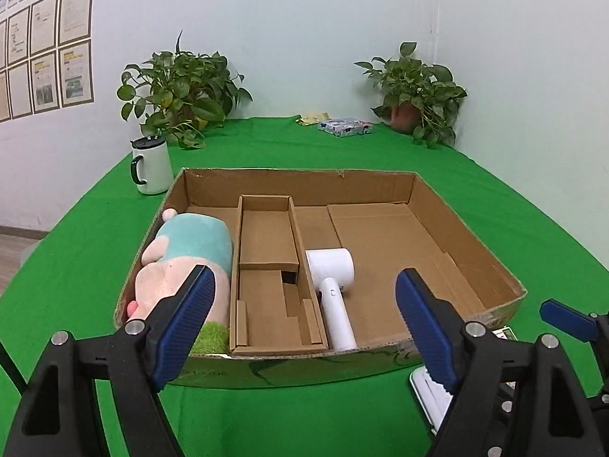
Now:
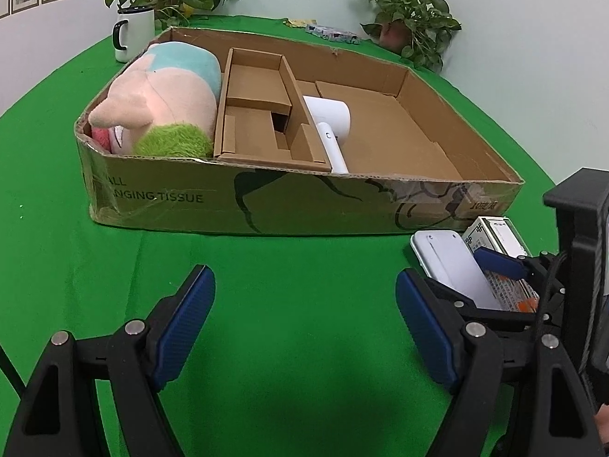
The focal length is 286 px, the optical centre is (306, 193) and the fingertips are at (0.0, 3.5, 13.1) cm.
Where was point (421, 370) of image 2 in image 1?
out of view
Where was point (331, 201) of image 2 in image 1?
[331, 366]
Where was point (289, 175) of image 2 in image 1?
[291, 360]
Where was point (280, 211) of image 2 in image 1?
[290, 376]
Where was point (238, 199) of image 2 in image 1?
[254, 373]
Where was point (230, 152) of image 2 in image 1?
[243, 345]
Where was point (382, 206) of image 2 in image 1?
[379, 359]
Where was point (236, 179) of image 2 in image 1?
[250, 364]
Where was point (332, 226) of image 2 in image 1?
[337, 378]
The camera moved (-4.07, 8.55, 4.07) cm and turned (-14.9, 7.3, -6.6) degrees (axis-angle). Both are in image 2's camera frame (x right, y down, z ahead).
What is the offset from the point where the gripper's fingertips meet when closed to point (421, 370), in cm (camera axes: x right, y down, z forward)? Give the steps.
In image 1: out of view, so can't triangulate
Estimated depth ≈ 16.7 cm
Right of the camera ≈ 8.4 cm
Down from the camera ≈ 12.9 cm
From the fingertips = (right, down, depth) - fingertips = (8.4, 12.9, 16.7) - (0.0, 3.5, 13.1) = (8.4, 9.4, 3.6) cm
Is that point where the fingertips would close? no
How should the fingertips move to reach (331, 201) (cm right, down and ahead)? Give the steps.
In image 1: (331, 366)
Lens distortion: too large to triangulate
Estimated depth ≈ 21.0 cm
Right of the camera = (x - centre x) · depth / focal length = (331 - 306) · 21.0 / 286 = 1.8 cm
Down from the camera = (y - centre y) · depth / focal length = (201 - 193) · 21.0 / 286 = 0.6 cm
From the fingertips = (right, down, depth) - fingertips = (1.8, 0.6, 21.0) - (0.0, 3.5, 13.1) = (1.8, -2.9, 7.9) cm
Is that point where the fingertips would close? no
